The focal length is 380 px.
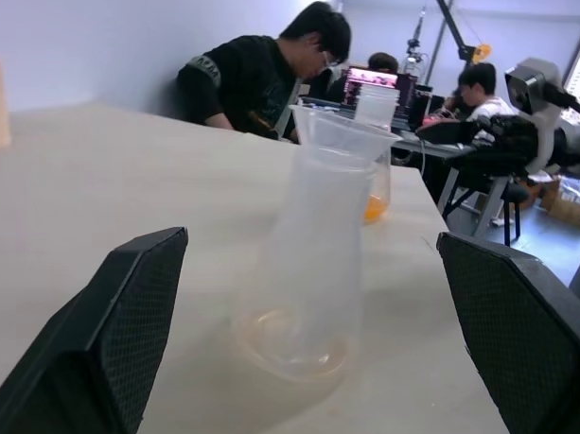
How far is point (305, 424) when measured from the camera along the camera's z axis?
0.188 m

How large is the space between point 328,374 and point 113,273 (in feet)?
0.596

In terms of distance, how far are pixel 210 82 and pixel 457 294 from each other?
1019mm

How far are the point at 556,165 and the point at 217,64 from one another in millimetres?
876

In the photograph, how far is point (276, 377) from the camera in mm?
210

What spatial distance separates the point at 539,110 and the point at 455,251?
0.372 metres

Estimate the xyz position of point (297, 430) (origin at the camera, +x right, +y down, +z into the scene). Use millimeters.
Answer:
(4, 106, 184)

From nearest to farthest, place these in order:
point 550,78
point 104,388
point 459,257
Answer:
point 104,388 < point 459,257 < point 550,78

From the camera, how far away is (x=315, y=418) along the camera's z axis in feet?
0.630

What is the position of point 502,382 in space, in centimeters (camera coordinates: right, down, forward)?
(4.1, 3.2, 7.2)

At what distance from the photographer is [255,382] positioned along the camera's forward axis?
8.06 inches

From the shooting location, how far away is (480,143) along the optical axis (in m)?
0.430

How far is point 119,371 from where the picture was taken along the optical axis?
0.203 ft

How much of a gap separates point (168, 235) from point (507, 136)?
0.429 meters

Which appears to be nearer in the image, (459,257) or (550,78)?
(459,257)

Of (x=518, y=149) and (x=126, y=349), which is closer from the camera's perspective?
(x=126, y=349)

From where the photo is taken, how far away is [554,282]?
6.8cm

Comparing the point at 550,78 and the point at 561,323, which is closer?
the point at 561,323

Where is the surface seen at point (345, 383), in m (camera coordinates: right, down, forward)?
(0.032, 0.097, 0.217)

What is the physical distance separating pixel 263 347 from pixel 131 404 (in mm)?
168

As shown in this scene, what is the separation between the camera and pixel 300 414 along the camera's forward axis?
19.2 cm

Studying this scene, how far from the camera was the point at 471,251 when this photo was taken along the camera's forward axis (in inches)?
3.33

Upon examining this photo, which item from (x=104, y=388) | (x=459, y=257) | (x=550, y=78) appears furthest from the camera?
(x=550, y=78)
